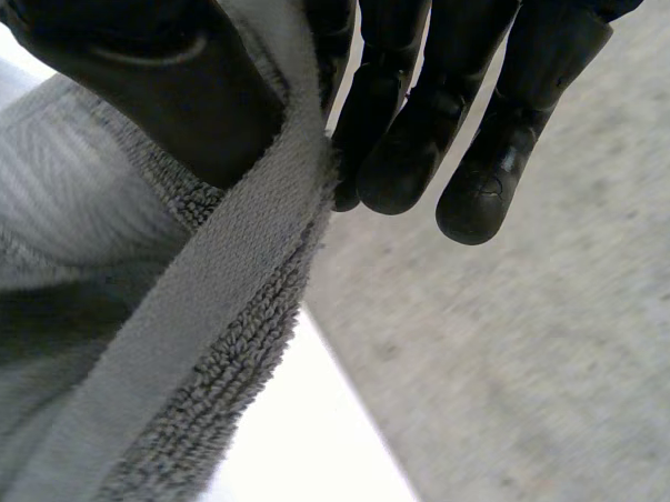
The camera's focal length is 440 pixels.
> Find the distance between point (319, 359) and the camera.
That's 22.9 in.
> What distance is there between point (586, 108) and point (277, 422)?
20.2 in or so.
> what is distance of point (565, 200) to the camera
About 20.7 in from the camera.
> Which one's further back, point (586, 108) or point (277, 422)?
point (586, 108)
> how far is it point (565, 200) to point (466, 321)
Estimated: 7.5 in.
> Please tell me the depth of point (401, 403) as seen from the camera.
22.6 in from the camera.
